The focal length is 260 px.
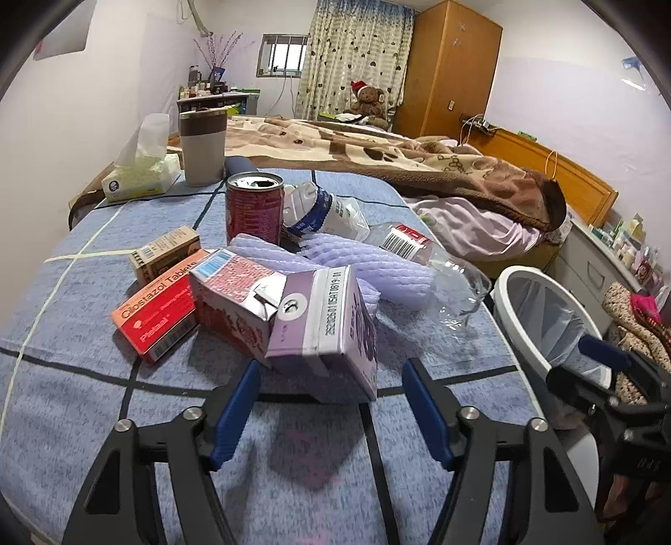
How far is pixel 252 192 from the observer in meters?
0.181

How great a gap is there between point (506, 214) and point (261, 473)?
929 mm

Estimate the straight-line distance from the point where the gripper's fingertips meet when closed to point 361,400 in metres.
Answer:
0.033

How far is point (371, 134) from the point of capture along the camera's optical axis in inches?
55.38

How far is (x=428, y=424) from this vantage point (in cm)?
7.8

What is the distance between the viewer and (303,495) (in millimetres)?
109

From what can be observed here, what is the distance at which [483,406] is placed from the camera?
16.4 cm

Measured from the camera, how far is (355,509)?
0.106m

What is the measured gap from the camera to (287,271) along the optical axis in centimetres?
17.1

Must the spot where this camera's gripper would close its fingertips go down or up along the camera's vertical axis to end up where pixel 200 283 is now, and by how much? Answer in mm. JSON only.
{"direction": "up", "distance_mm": 42}

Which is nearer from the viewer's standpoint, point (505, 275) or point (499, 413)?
point (499, 413)

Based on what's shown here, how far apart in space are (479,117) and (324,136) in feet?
4.936

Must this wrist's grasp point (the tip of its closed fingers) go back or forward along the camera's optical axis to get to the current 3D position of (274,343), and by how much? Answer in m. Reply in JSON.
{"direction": "back", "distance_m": 0.020}

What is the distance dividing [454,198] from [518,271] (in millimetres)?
420

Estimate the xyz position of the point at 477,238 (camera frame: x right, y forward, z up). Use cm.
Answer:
(41.3, 64.6, 15.9)

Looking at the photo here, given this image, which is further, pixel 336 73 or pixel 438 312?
pixel 336 73

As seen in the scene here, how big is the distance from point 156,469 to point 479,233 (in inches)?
31.67

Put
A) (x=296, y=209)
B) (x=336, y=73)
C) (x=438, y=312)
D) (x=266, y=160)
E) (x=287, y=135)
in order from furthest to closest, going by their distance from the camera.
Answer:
(x=336, y=73) → (x=287, y=135) → (x=266, y=160) → (x=438, y=312) → (x=296, y=209)

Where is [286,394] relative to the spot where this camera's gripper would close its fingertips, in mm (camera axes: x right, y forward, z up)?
(-30, 25, -30)

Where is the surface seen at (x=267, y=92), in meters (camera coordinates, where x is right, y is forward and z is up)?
(-0.669, 1.989, 2.065)

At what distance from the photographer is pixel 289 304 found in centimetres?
12.3

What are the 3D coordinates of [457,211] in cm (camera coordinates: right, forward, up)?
(35.6, 64.8, 23.5)

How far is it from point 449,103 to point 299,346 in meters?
2.328

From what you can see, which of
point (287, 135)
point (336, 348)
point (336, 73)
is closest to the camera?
point (336, 348)

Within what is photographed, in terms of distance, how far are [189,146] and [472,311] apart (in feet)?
1.492

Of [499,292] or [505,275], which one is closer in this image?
[499,292]

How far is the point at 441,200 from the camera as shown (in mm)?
651
